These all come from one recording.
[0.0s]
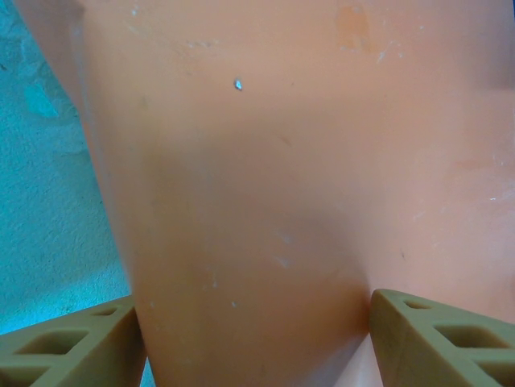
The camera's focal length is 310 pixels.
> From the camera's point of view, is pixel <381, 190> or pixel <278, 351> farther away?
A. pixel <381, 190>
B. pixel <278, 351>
A
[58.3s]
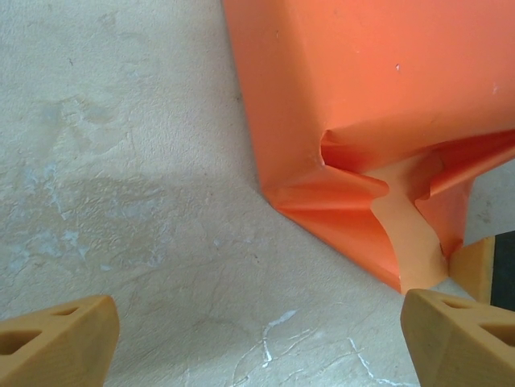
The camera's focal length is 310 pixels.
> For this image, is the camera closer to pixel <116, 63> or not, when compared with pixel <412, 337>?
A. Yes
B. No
B
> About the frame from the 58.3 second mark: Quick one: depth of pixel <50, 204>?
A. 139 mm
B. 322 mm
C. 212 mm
A
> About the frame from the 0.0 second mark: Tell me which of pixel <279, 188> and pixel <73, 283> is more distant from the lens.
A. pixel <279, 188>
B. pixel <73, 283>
B
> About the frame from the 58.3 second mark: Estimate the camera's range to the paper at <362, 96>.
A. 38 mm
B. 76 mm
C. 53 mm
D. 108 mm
D
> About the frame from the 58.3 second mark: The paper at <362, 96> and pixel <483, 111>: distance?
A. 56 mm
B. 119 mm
A
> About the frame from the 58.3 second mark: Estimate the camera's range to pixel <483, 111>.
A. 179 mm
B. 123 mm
B
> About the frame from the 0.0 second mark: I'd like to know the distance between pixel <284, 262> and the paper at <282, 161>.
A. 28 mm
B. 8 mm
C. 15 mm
A
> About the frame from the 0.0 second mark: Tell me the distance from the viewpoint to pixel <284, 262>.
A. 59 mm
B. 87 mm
B
